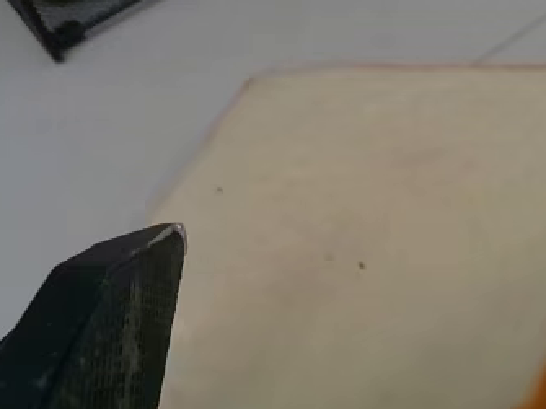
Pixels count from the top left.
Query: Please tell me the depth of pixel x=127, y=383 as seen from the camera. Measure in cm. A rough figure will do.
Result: Somewhere near 8 centimeters.
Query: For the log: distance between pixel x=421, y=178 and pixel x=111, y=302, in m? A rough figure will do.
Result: It comes to 0.11 meters.
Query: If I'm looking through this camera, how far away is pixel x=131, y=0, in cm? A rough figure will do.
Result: About 30 centimeters from the camera.
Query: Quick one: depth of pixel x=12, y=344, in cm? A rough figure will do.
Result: Looks like 7 centimeters.
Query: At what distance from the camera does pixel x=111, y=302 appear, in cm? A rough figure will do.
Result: 8 centimeters or so.
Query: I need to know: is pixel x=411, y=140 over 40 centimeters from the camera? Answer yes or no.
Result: no
